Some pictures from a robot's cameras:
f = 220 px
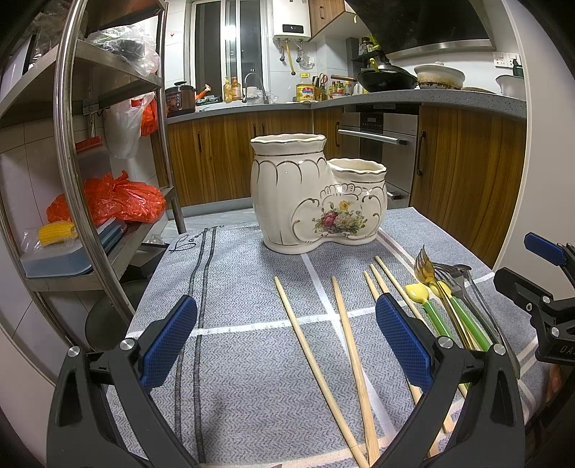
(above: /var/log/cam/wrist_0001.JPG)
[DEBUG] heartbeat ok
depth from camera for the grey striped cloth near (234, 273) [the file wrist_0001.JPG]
23.8 cm.

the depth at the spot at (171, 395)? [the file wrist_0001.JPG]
11.0 cm.

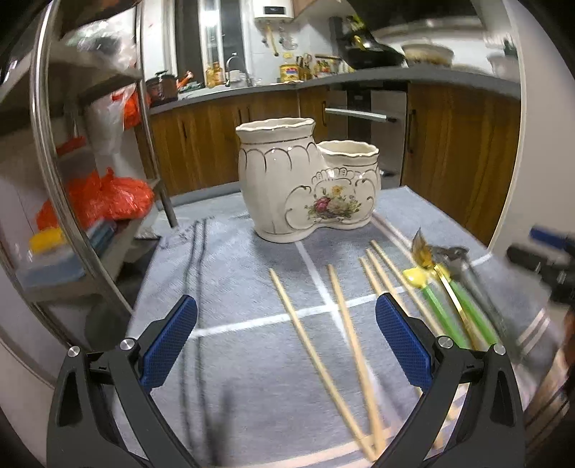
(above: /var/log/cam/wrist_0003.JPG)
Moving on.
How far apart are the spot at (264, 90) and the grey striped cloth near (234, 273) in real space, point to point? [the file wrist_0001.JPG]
202.3 cm.

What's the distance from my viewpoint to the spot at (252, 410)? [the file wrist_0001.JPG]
10.8 cm.

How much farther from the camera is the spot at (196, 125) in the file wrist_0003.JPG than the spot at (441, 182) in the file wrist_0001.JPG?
76.7 cm.

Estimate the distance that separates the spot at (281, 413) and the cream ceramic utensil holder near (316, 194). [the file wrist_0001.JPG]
19.9 cm.

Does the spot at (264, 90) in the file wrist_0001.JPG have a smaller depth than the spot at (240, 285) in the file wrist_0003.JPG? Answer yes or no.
No.

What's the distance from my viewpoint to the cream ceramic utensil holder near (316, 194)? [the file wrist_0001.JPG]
22.6 cm.

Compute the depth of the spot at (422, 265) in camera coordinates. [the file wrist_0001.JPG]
20.9 cm.

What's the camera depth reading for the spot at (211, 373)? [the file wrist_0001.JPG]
13.1 cm.

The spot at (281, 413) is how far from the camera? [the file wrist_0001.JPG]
10.6 cm.

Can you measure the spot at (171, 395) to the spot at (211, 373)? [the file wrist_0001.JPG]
3.6 cm.

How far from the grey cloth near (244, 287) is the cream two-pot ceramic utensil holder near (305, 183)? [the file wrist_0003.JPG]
11.8 cm.

